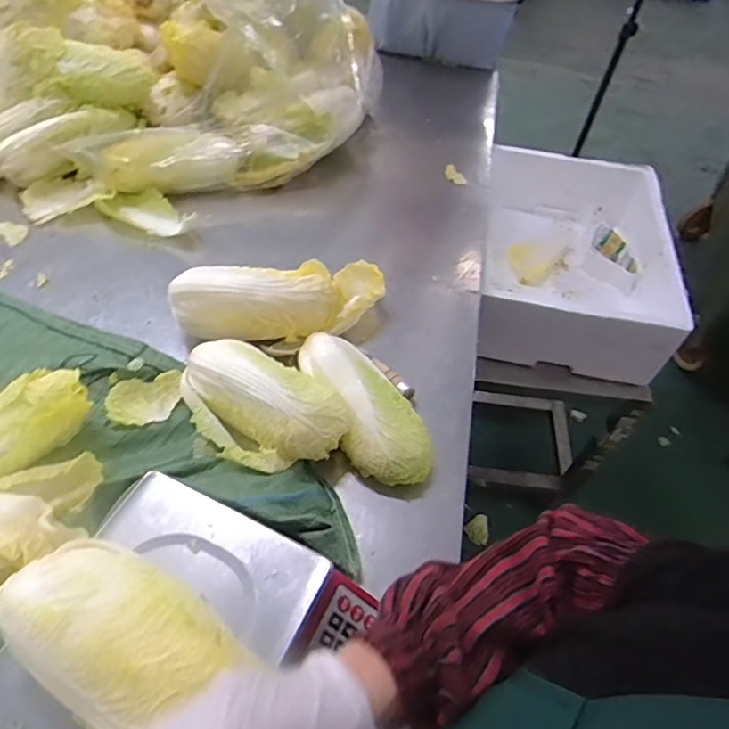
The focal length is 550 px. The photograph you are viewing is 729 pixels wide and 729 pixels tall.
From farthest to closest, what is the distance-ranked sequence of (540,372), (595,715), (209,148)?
1. (540,372)
2. (209,148)
3. (595,715)

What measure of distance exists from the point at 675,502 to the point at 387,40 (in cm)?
156.0

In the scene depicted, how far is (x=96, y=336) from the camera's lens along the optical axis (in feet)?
2.60

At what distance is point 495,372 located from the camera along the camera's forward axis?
1.16 meters

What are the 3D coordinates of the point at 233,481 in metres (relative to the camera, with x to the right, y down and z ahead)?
(-0.154, 0.137, 0.638)

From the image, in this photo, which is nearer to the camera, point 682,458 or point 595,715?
point 595,715

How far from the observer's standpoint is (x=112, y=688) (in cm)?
38.2

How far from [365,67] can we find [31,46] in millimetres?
640

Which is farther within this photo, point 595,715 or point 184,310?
point 184,310

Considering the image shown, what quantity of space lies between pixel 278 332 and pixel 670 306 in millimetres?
779

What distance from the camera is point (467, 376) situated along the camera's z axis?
86.4cm

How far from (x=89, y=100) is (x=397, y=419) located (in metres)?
0.85

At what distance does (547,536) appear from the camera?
0.40 metres

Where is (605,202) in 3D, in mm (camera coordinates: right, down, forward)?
(624, -419, 1412)

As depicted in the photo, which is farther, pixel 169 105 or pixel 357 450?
pixel 169 105

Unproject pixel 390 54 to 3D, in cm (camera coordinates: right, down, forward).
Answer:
(7.5, -88.3, 155.5)

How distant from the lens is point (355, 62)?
1159 millimetres

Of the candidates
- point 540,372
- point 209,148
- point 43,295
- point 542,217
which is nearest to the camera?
point 43,295

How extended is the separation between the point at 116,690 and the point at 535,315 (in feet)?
2.96

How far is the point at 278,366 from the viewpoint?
69.9cm

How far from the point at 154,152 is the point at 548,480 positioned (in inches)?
49.01

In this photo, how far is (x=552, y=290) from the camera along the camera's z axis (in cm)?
128.7

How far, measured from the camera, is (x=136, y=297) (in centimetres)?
87.8
